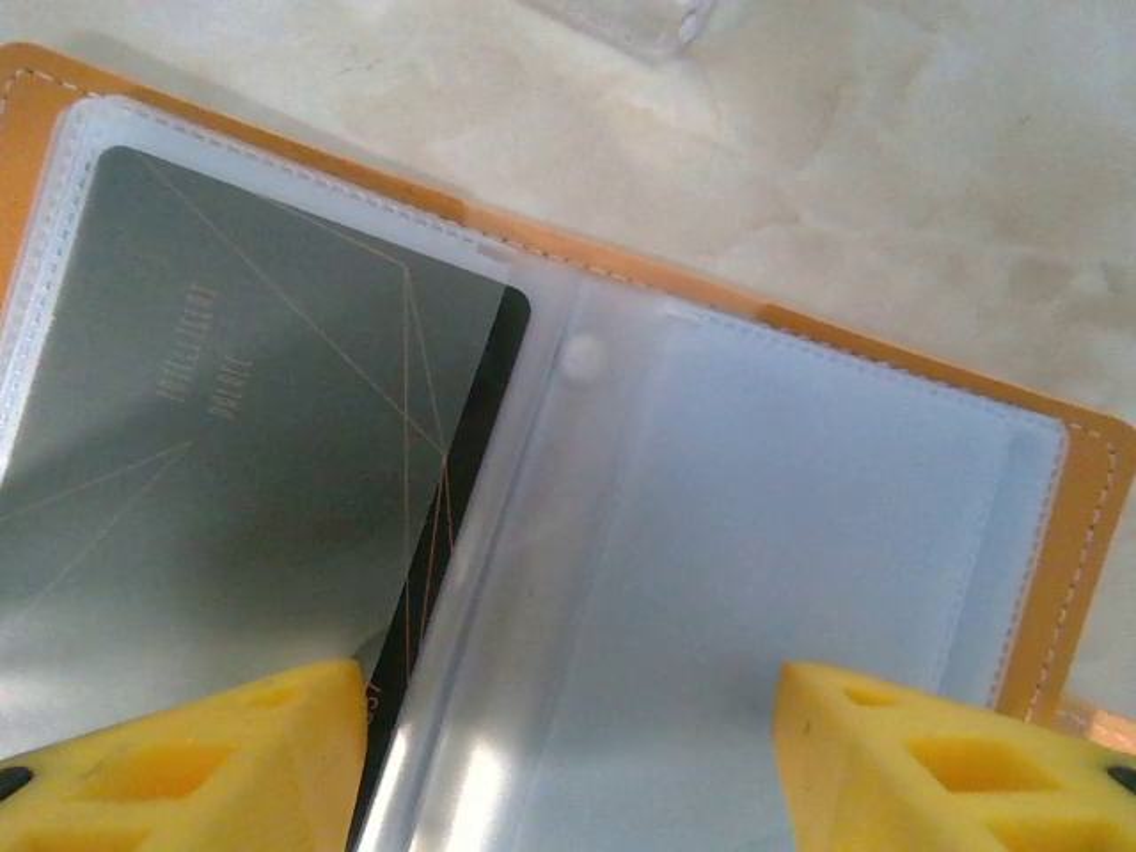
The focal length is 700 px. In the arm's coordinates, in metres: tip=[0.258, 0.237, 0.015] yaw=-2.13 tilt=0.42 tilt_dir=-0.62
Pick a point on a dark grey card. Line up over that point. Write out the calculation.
Dark grey card: at (254, 371)
Where the gripper would land: (571, 684)
Error right in the picture: about -0.039 m
Error up in the picture: about 0.044 m
Picture right, in the arm's axes = (cos(yaw), sin(yaw)) = (cos(-2.13), sin(-2.13)) = (-0.531, -0.848)
Picture up, in the arm's axes = (-sin(yaw), cos(yaw)) = (0.848, -0.531)
Move = error right * picture right + error up * picture up = -0.039 * (-0.531, -0.848) + 0.044 * (0.848, -0.531) = (0.058, 0.010) m
Goal = tip + move = (0.258, 0.237) + (0.058, 0.010) = (0.316, 0.247) m
Length of the move = sqrt(0.058^2 + 0.010^2) = 0.059 m
Lined up before the move (within 0.02 m)? 0.059 >= 0.02, so no
